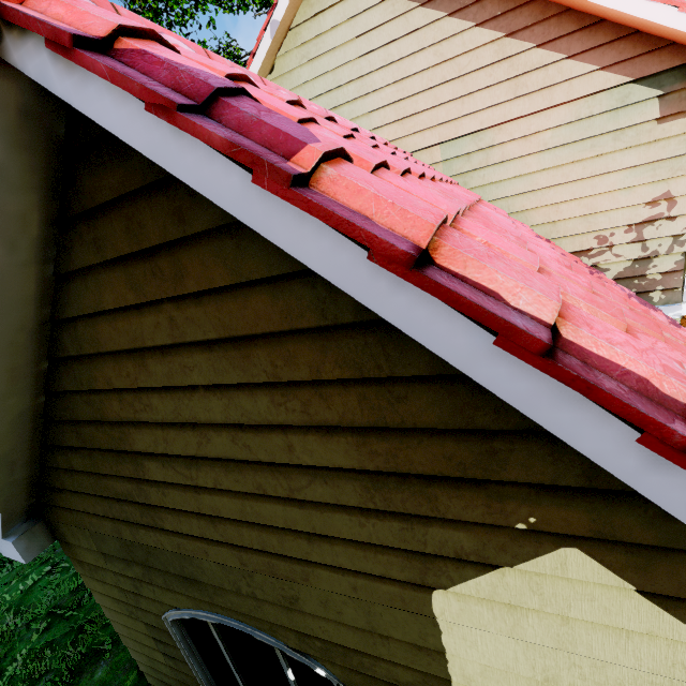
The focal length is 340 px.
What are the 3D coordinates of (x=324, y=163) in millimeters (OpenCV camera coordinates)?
(-59, -566, 1081)

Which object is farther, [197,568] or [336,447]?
[197,568]

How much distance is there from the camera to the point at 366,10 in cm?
503

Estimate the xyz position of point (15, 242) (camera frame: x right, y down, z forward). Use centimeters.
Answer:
(-165, -51, 173)

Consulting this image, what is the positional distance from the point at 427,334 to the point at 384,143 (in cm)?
374

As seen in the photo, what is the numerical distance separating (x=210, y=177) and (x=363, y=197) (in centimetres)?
48

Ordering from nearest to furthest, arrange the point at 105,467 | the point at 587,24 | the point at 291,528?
the point at 291,528
the point at 105,467
the point at 587,24

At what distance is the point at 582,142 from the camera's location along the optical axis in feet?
15.4

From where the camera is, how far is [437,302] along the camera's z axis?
0.95 m

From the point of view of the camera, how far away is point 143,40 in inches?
48.0

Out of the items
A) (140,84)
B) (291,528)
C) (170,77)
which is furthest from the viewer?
(291,528)

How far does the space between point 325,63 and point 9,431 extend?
247 inches

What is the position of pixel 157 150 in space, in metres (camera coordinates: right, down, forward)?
(-0.60, -0.62, 1.10)

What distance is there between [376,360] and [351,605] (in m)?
1.72

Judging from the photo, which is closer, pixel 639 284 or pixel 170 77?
pixel 170 77

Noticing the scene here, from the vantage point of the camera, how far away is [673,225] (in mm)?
4672

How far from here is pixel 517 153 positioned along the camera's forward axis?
16.4ft

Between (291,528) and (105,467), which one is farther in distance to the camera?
(105,467)

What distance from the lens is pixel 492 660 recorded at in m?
1.84

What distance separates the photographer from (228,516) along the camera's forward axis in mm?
2295

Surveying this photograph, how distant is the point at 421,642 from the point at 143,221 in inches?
108

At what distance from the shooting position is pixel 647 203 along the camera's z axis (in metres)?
4.69

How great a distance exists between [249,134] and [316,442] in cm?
135
